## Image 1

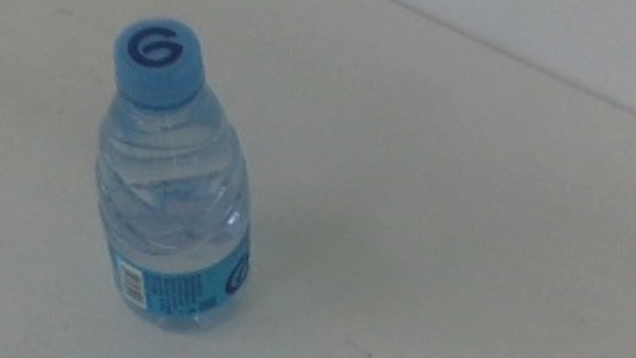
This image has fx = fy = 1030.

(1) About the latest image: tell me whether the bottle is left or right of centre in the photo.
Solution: Left
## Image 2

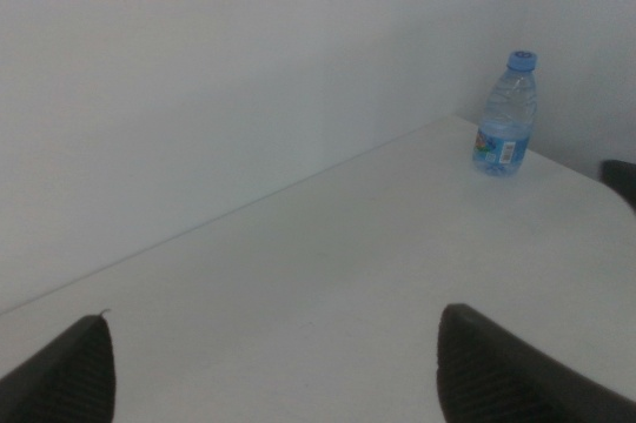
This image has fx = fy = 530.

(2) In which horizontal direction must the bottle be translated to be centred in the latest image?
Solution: Left
